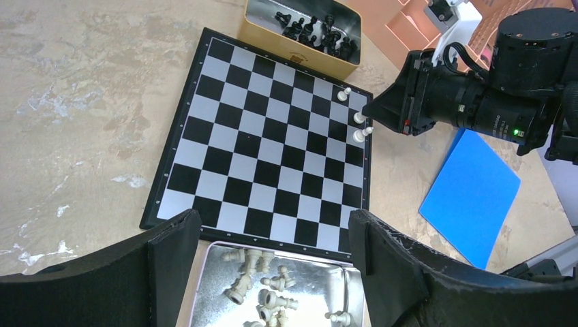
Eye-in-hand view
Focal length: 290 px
Relative to my fingertips, how far to the side is the white pawn near <360, 133>? Use centimetres.
Answer:
10.9 cm to the right
Should the TCP slide left or right to align with the chessboard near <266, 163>?
Answer:
left
